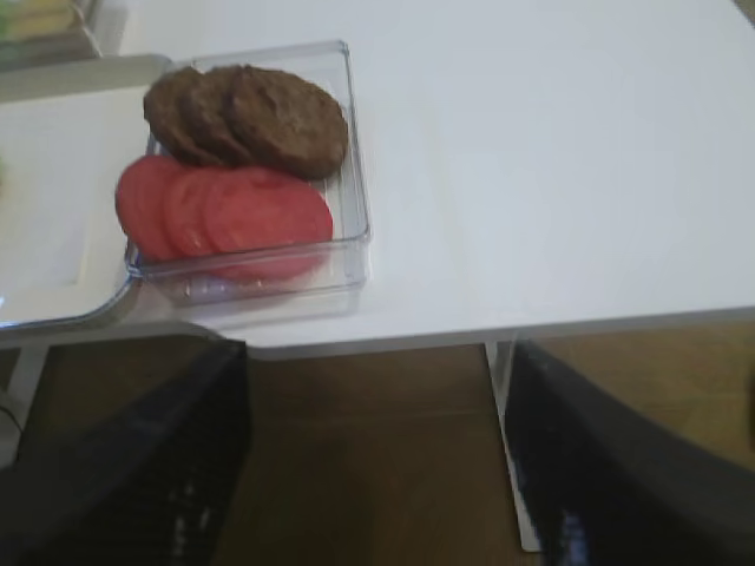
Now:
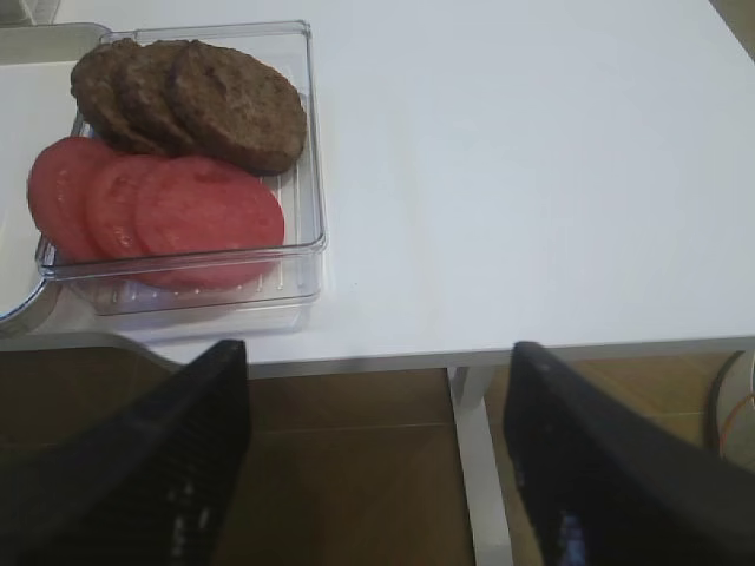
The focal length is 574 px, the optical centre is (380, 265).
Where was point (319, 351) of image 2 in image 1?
[366, 332]
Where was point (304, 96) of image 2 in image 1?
[345, 107]
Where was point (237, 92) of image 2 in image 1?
[286, 108]
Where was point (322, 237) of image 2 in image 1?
[367, 231]
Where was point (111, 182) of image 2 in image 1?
[183, 192]
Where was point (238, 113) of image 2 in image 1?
[288, 127]
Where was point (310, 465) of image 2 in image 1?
[360, 455]
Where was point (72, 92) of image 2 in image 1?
[145, 117]
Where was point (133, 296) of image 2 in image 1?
[204, 289]
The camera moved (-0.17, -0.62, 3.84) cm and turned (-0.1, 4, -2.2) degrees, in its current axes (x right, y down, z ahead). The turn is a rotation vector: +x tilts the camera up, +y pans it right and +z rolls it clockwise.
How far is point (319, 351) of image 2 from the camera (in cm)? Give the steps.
Same point in image 1: (366, 332)
Lens distortion: small
Corrected for the turn = (366, 332) rotated by (0.1, -4, 2.2) degrees = (323, 330)
Disparity in y = 330 − 351 = -21 px
Pixels from centre = 330 − 265 = 65 px
Depth = (focal length × move down − pixels from centre × move ahead) / disparity = (574 × (-0.62) − 65 × 3.84) / (-21) = (-355.88 − 249.6) / (-21) = -605.48 / (-21) = 28.8 cm
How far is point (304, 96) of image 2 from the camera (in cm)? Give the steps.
Same point in image 1: (345, 107)
Lens distortion: small
Corrected for the turn = (345, 107) rotated by (0.1, -4, 2.2) degrees = (311, 103)
Disparity in x = 311 − 304 = 7 px, too small to triangulate
Depth ≈ 38.6 cm
